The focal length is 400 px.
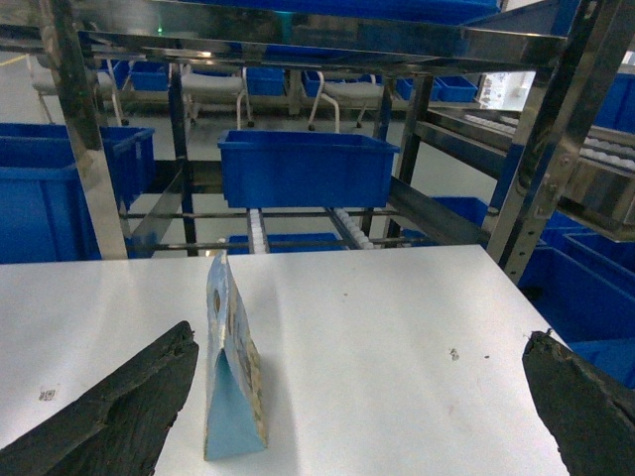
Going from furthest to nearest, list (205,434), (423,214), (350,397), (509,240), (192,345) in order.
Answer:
(423,214), (509,240), (350,397), (205,434), (192,345)

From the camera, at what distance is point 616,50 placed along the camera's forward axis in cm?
58.0

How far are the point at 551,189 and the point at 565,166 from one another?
0.047 meters

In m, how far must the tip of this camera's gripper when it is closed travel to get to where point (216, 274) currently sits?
0.283

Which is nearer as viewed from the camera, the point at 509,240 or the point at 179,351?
the point at 179,351

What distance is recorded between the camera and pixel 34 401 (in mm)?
403

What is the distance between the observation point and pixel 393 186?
1227 mm

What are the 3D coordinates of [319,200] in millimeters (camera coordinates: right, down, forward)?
(-18, -123, 1088)

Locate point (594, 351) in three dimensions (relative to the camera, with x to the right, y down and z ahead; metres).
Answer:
(0.568, 0.225, 0.839)

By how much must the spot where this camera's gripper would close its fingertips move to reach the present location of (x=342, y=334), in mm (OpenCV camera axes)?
(12, 93, 413)

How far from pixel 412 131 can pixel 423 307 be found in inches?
34.46

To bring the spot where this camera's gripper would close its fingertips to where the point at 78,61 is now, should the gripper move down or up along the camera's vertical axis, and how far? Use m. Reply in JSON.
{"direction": "up", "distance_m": 0.235}

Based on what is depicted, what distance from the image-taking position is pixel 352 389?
1.454 feet

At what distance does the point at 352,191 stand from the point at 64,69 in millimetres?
745

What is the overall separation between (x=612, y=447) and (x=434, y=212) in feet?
3.157

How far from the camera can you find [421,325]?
0.541m

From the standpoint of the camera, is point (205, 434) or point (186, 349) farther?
point (205, 434)

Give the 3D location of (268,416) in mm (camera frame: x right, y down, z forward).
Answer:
(-60, 175, 406)

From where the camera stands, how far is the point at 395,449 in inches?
15.23

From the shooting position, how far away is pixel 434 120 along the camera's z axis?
1.226 metres

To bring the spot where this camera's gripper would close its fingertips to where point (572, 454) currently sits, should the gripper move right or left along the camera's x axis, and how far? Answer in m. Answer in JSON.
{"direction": "right", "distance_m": 0.044}

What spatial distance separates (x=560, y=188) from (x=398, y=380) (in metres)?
0.498

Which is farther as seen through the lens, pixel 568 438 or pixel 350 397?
pixel 350 397

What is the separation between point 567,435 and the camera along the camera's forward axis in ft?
0.282

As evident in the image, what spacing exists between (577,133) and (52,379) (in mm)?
814

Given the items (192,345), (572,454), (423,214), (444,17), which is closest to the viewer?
(572,454)

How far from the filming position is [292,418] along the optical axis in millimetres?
406
